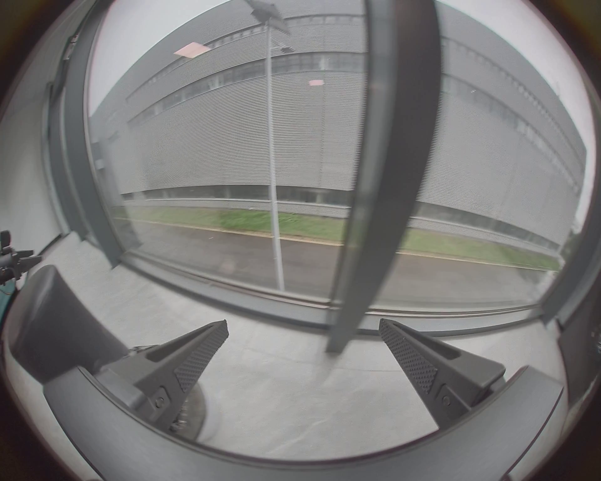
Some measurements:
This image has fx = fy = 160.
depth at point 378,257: 0.218 m
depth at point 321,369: 0.437 m
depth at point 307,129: 0.290 m
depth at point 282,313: 0.539 m
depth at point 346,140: 0.284 m
